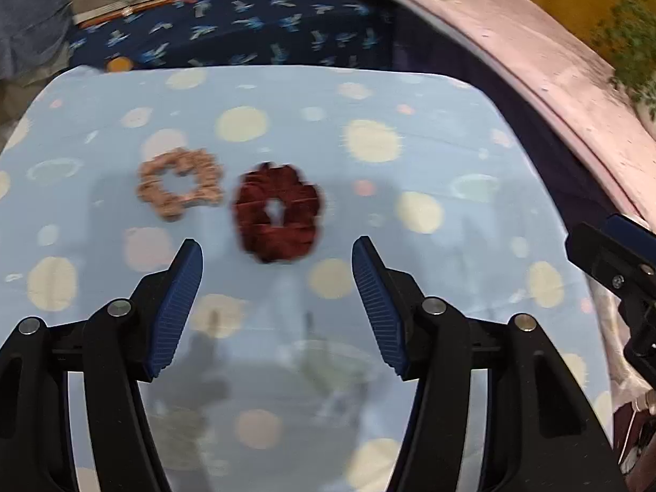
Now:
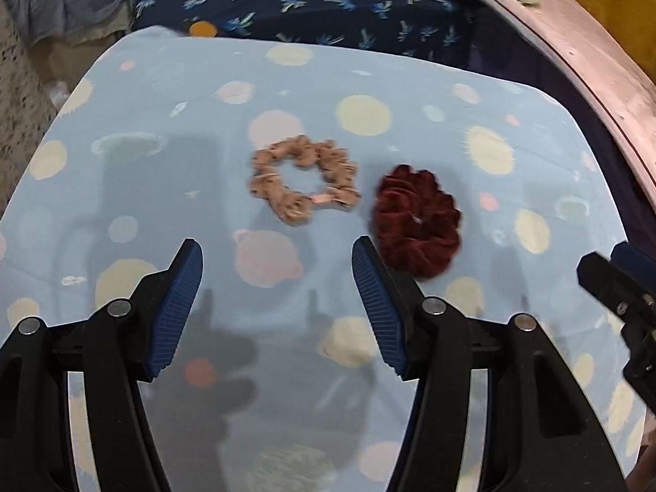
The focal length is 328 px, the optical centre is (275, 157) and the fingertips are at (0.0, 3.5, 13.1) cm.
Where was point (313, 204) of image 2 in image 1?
[181, 202]
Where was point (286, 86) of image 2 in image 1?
[178, 107]
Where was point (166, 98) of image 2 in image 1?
[83, 128]
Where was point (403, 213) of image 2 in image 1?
[252, 203]
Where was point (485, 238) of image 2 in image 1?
[358, 222]
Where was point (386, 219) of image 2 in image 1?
[239, 209]
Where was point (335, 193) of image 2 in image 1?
[200, 191]
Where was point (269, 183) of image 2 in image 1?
[148, 188]
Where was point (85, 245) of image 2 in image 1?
[22, 250]
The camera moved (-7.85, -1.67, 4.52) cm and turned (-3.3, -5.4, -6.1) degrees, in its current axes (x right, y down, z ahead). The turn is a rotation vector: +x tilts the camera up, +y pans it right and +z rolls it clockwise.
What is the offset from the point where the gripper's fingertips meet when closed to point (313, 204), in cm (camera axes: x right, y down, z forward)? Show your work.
Match in image 1: (181, 202)
Lens distortion: small
Without the rotation = (181, 202) rotated by (3.3, 5.4, 6.1) degrees = (211, 174)
Disparity in x = 211 - 313 = -102 px
Pixels from centre = 211 - 275 = -64 px
Depth = (focal length * move right - pixels from centre * move ahead) / disparity = (328 * (-7.85) - (-64) * 4.52) / (-102) = (-2574.8 - (-289.28)) / (-102) = -2285.52 / (-102) = 22.4 cm
Right of the camera = (x - centre x) * depth / focal length = (313 - 275) * 22.4 / 328 = 2.6 cm
Down from the camera = (y - centre y) * depth / focal length = (204 - 157) * 22.4 / 328 = 3.2 cm
From the fingertips = (right, down, depth) - fingertips = (2.6, 3.2, 22.4) - (0.0, 3.5, 13.1) = (2.6, -0.3, 9.3) cm
Between the fingers? no
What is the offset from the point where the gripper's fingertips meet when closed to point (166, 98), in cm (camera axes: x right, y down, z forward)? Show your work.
Match in image 1: (83, 128)
Lens distortion: too large to triangulate
Depth by eye ≈ 30.1 cm
Right of the camera ≈ -10.5 cm
Down from the camera ≈ -5.7 cm
From the fingertips = (right, down, depth) - fingertips = (-10.5, -5.7, 30.1) - (0.0, 3.5, 13.1) = (-10.5, -9.2, 17.0) cm
Between the fingers? no
